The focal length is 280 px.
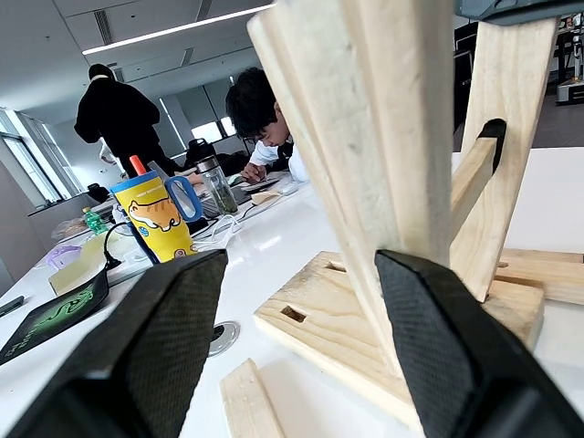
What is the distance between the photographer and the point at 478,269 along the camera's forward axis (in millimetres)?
190

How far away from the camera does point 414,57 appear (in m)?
0.070

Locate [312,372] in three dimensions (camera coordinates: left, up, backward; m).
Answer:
(-0.013, -0.120, -0.248)

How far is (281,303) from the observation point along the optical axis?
1.001 ft

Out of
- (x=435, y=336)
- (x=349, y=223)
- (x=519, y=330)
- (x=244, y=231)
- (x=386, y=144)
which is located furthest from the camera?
(x=244, y=231)

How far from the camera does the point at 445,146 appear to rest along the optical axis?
8.6 centimetres

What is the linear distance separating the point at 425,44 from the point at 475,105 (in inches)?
5.13

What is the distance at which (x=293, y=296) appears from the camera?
0.310 meters

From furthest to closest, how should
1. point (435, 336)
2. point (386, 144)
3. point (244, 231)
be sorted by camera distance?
point (244, 231)
point (386, 144)
point (435, 336)

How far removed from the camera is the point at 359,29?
2.71 inches

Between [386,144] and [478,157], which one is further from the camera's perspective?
[478,157]

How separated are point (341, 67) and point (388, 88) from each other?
0.045 ft

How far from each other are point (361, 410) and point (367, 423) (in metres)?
0.011

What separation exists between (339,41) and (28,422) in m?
0.100

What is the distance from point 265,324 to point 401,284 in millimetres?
233

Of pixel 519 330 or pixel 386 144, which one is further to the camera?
pixel 519 330

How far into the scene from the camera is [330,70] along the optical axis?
0.076 meters

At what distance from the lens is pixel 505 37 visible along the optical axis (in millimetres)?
146

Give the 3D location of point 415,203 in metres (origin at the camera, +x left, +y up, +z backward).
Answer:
(-0.039, 0.012, -0.091)

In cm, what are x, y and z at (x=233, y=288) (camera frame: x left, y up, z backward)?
(10.4, -8.0, -44.2)

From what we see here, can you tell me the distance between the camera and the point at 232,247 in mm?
611

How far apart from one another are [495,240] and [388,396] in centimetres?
12.2

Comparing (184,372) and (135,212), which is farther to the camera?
(135,212)
